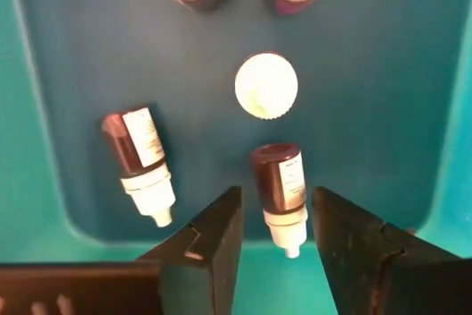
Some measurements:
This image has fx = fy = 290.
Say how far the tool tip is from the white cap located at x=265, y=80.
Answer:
Roughly 5.0 cm.
